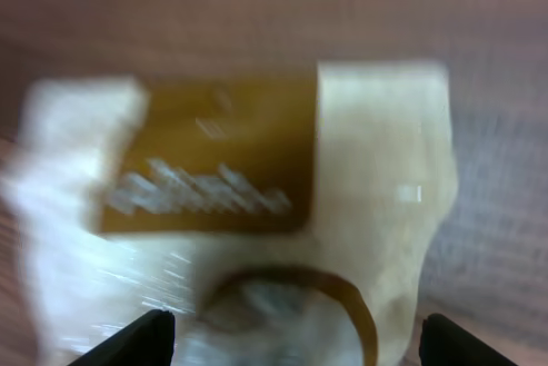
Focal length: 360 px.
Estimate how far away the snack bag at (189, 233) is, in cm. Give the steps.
Real size ≈ 16.3 cm
Opposite edges: (22, 237), (435, 229)
Apparent size = √((435 − 22)² + (237 − 229)²) = 413 px
Distance = focal length × real size / apparent size = 360 × 16.3 / 413 = 14.2 cm
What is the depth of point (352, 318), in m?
0.12
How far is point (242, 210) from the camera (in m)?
0.13
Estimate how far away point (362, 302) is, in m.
0.12
